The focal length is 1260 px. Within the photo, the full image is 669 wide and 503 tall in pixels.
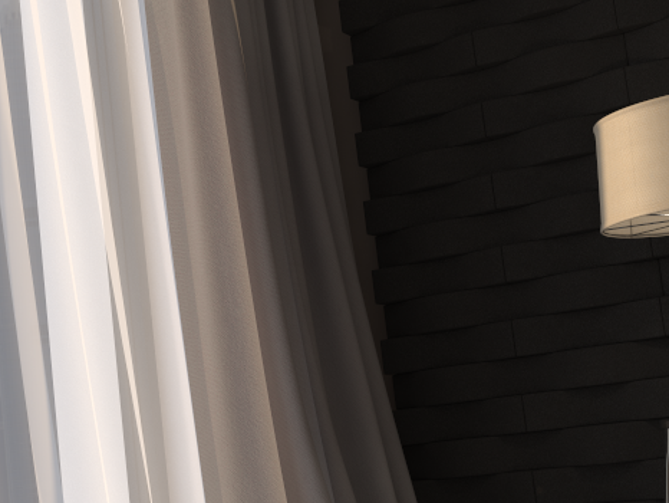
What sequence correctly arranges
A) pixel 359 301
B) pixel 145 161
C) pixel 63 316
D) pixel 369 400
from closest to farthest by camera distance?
pixel 63 316 → pixel 145 161 → pixel 369 400 → pixel 359 301

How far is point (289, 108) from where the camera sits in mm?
3414

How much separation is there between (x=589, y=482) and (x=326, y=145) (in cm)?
117

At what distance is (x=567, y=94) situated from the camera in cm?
336

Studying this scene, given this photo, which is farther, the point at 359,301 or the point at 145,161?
the point at 359,301

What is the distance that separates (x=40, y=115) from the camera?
2.33 m

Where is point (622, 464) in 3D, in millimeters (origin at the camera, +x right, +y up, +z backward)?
(733, -544, -3221)

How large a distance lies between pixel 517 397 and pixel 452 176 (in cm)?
63

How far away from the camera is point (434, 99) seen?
352 centimetres

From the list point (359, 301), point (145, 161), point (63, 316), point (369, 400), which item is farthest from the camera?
point (359, 301)

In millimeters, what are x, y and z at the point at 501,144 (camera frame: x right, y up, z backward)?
(456, 292, -3446)

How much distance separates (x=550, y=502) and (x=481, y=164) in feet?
3.03

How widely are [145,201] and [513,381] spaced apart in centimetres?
122

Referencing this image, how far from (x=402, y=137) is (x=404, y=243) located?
0.30 metres

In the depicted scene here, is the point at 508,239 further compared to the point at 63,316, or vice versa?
the point at 508,239

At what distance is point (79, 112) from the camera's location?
248cm

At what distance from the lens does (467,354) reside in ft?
11.3

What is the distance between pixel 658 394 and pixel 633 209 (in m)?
0.79

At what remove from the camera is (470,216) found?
347 centimetres

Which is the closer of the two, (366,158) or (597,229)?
(597,229)

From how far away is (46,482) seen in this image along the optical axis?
83.5 inches

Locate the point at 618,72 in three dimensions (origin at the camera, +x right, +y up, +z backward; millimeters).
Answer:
(731, 460, -3254)

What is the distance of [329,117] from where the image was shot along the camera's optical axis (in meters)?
3.68
